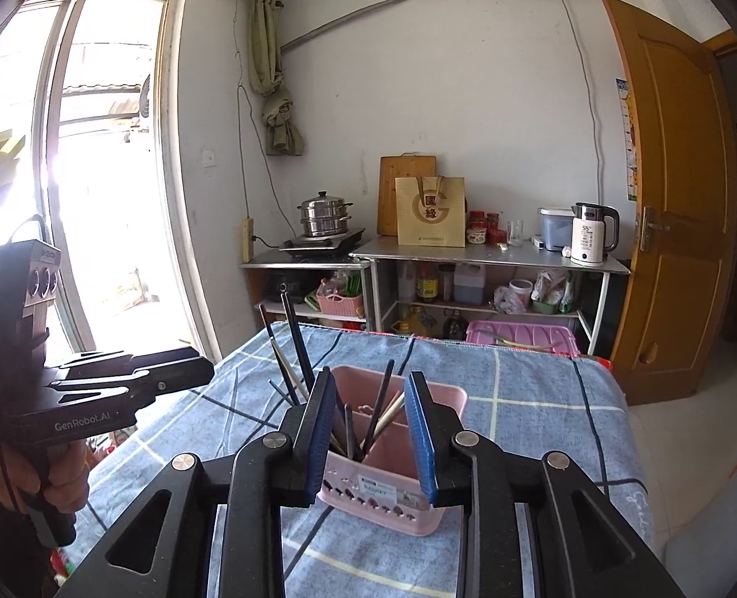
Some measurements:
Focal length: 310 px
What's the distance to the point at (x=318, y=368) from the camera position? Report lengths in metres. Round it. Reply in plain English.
The z-distance from the camera to the point at (x=318, y=368) is 0.6 meters.

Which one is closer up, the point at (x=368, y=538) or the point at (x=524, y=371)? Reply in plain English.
In this photo, of the point at (x=368, y=538) and the point at (x=524, y=371), the one closer to the camera is the point at (x=368, y=538).

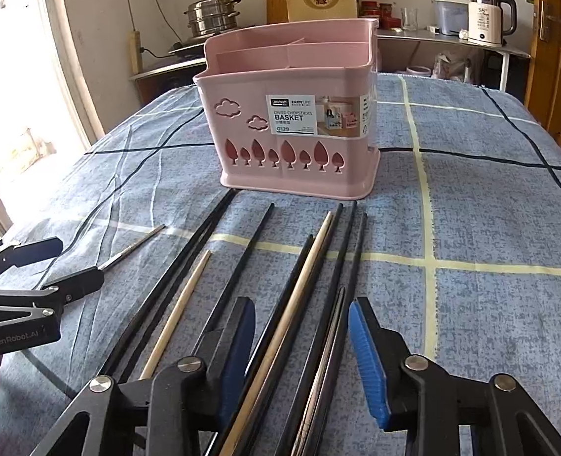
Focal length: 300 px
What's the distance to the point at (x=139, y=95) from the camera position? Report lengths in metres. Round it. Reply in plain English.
The z-distance from the camera to the point at (x=139, y=95) is 1.4 meters.

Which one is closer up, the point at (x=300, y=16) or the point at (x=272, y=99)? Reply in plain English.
In this photo, of the point at (x=300, y=16) and the point at (x=272, y=99), the one closer to the camera is the point at (x=272, y=99).

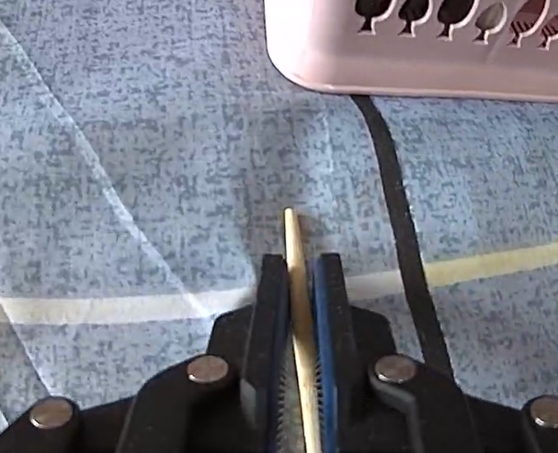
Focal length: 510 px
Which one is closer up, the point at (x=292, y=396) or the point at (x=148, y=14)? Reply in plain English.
In this photo, of the point at (x=292, y=396) and the point at (x=148, y=14), the one closer to the camera is the point at (x=292, y=396).

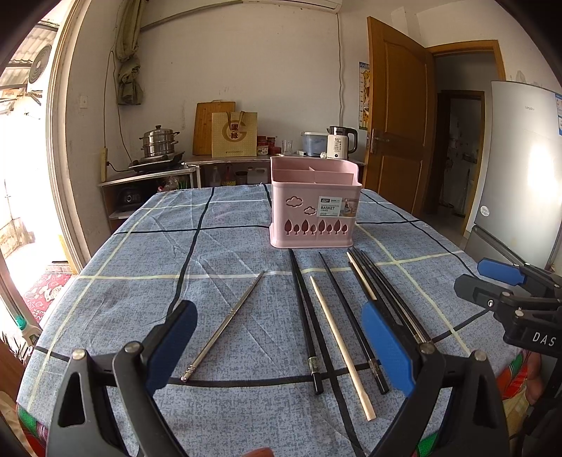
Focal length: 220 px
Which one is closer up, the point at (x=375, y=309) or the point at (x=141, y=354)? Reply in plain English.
In this photo, of the point at (x=375, y=309) and the point at (x=141, y=354), the one closer to the camera is the point at (x=141, y=354).

